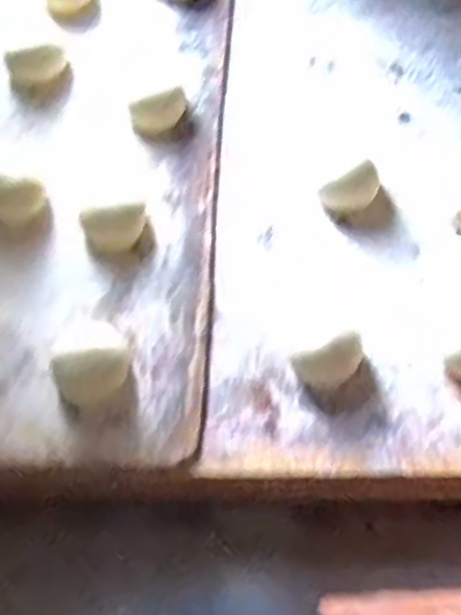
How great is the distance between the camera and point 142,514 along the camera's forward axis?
1.581 feet

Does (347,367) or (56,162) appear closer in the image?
(347,367)

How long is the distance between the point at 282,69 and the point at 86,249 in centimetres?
19.5

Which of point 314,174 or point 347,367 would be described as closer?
point 347,367

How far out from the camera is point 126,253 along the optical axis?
19.55 inches

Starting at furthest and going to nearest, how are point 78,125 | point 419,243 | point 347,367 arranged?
point 78,125, point 419,243, point 347,367

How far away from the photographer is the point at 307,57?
21.78 inches

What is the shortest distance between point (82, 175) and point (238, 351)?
0.539ft

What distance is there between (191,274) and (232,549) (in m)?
0.164

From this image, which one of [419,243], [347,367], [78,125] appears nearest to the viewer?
[347,367]

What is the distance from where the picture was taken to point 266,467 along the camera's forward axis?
444mm

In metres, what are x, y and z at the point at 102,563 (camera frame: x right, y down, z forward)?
(-0.074, 0.148, 0.478)

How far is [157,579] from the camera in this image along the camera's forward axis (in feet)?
1.557

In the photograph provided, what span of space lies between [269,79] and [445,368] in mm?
247

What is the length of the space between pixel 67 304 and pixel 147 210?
0.079 m

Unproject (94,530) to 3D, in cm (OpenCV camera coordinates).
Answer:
(-7.9, 13.0, 48.2)

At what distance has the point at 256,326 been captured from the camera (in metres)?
0.479

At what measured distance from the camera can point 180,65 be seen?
56.4cm

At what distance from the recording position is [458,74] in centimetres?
53.7

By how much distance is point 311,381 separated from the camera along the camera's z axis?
0.451 meters

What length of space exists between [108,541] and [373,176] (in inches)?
10.77

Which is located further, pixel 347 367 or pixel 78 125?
pixel 78 125

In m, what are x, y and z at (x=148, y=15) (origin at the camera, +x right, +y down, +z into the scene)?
(-0.063, -0.223, 0.586)
